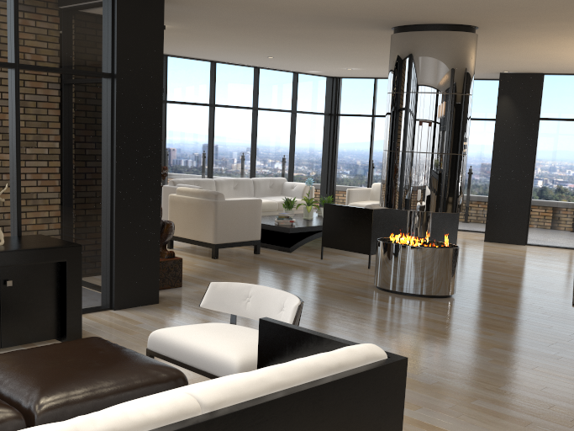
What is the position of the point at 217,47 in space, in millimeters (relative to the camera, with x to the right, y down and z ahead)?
(-957, -2287, 10308)

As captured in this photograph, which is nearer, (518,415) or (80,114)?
(518,415)

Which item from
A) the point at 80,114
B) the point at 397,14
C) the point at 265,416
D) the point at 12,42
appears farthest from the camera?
the point at 397,14

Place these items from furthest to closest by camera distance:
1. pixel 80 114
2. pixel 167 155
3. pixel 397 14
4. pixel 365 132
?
1. pixel 365 132
2. pixel 167 155
3. pixel 397 14
4. pixel 80 114

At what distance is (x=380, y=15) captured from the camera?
23.2 ft

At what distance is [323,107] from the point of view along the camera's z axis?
14.4 m

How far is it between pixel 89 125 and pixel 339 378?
4294 millimetres

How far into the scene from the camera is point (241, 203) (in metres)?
9.68

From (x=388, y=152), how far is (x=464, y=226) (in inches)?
253

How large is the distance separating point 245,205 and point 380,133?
5.27m

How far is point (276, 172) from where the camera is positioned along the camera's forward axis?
13632mm

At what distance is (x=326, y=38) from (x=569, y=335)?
4417 mm

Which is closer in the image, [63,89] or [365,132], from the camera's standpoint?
[63,89]

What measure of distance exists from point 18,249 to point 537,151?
9.23 m

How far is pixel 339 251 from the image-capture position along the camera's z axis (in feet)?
34.8

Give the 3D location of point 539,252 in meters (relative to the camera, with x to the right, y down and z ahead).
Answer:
(3.88, 0.57, 11.49)

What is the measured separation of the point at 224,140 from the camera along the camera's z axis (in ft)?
41.5

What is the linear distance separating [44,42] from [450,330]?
13.5 feet

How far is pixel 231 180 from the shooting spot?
40.7ft

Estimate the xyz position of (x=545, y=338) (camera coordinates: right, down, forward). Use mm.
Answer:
(2186, 1045, 6275)

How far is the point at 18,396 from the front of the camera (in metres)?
3.16

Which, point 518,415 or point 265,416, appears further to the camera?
point 518,415

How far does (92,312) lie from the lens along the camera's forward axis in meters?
6.41
